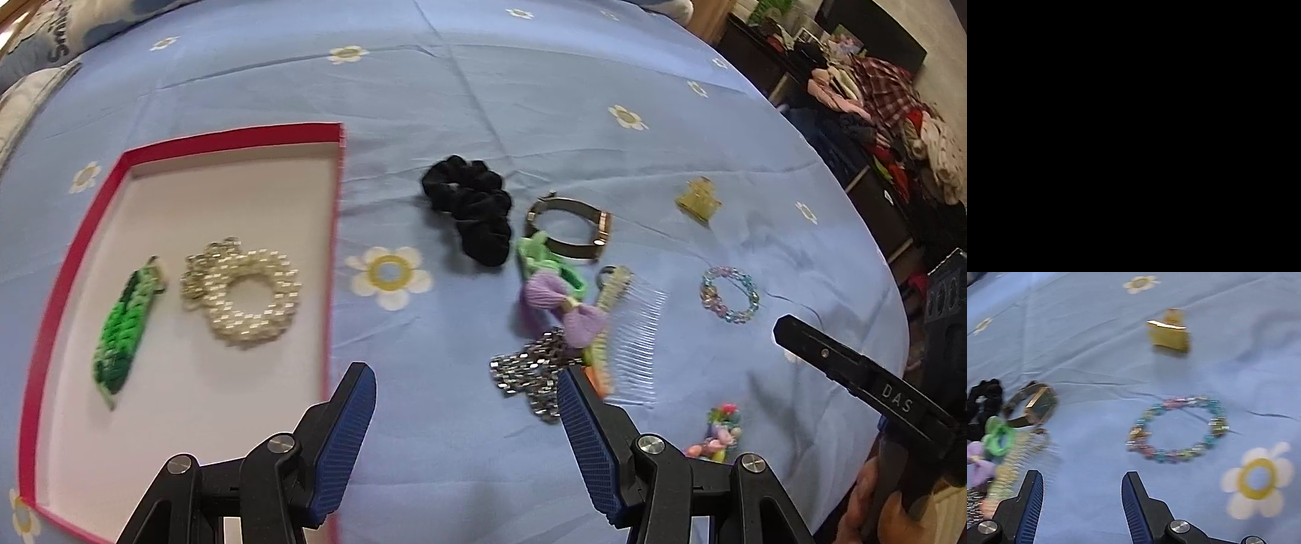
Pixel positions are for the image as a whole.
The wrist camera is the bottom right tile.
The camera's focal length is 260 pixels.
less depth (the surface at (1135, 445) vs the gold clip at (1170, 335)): the surface at (1135, 445)
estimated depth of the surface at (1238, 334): 0.23 m
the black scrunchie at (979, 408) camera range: 0.27 m
